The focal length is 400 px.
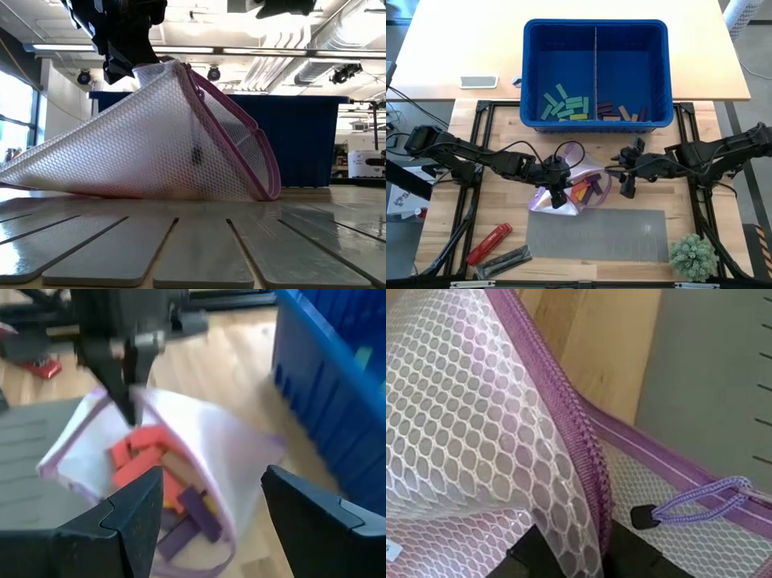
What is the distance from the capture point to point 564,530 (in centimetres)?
8.6

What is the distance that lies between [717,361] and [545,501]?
0.953ft

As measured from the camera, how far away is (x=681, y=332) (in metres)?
0.343

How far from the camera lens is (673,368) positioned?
0.324 m

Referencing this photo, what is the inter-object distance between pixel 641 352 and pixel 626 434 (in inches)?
3.05

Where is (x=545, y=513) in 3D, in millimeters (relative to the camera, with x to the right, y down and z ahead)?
(-7, 17, 83)

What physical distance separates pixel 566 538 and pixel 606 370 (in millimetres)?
238

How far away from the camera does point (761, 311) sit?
14.92 inches

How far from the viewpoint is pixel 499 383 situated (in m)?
0.098

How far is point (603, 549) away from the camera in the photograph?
0.078 meters

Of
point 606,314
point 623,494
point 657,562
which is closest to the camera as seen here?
point 657,562

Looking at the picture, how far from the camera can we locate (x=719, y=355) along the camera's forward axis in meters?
0.343

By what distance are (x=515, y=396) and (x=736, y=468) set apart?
24.3 centimetres

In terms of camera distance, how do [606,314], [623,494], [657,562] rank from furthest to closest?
1. [606,314]
2. [623,494]
3. [657,562]

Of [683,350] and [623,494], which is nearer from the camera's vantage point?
[623,494]

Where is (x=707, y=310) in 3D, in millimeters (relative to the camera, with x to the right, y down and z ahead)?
(107, -104, 362)

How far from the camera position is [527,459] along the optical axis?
87 mm

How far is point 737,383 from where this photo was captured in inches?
13.20

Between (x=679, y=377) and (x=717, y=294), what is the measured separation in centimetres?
10.4

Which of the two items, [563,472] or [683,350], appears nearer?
[563,472]

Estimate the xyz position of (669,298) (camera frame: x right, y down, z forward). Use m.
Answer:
(0.075, -0.114, 0.357)

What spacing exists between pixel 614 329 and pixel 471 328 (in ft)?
0.759
